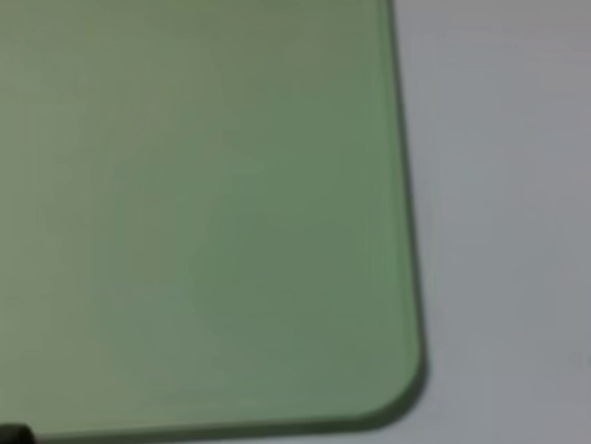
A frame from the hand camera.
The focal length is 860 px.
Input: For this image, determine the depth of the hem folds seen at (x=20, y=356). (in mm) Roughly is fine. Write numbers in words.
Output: No hem folds visible.
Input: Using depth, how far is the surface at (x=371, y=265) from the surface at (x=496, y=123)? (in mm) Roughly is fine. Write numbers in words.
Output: One hundred twenty millimetres.
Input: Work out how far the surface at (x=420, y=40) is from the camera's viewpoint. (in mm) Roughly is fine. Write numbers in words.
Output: Five hundred twenty millimetres.
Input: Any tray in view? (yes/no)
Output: Yes.
